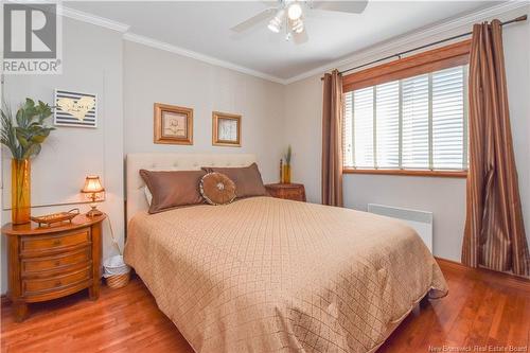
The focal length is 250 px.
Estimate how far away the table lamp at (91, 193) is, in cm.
212.4
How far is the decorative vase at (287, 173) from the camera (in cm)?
405.5
